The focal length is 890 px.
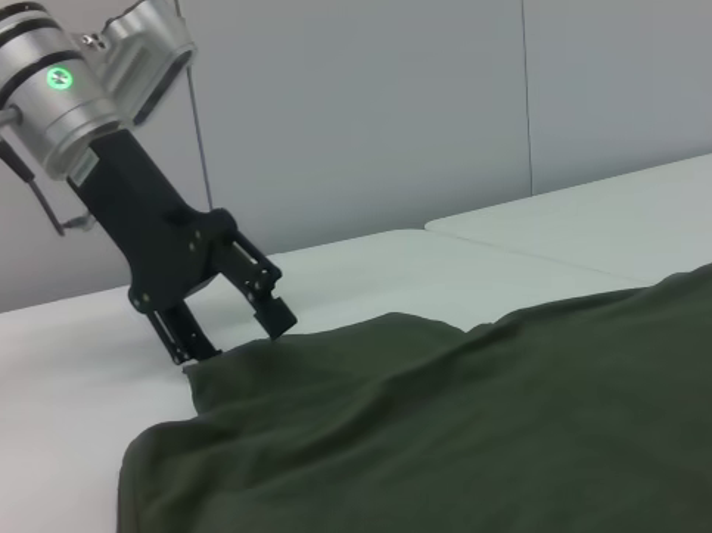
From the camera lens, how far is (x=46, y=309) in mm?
777

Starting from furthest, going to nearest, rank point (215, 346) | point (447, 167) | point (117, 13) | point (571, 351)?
point (447, 167)
point (117, 13)
point (215, 346)
point (571, 351)

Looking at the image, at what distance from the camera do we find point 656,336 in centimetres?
52.9

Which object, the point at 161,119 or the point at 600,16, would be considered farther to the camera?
the point at 600,16

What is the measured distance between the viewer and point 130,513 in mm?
398

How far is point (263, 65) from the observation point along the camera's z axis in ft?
2.941

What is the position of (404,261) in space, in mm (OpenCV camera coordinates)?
(44, -5, 803)

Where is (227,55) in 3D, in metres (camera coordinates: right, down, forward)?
(-0.124, -0.205, 0.880)

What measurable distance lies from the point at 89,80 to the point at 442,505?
356 millimetres

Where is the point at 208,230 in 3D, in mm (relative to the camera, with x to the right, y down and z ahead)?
(-90, -22, 553)

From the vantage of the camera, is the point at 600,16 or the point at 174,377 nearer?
the point at 174,377

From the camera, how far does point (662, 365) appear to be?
0.484 meters

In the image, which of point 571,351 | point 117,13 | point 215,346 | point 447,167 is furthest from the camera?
point 447,167

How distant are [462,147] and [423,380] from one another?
0.560m

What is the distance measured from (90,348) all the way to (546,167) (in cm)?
61.2

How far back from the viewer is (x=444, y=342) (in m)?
0.567

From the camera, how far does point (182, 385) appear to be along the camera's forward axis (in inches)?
22.19

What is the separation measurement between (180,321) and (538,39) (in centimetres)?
61.6

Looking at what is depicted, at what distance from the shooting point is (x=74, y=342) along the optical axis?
2.227 ft

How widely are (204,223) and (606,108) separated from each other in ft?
2.243

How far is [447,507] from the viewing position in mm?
368

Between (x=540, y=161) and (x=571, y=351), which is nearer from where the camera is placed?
(x=571, y=351)

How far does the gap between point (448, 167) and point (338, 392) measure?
560mm
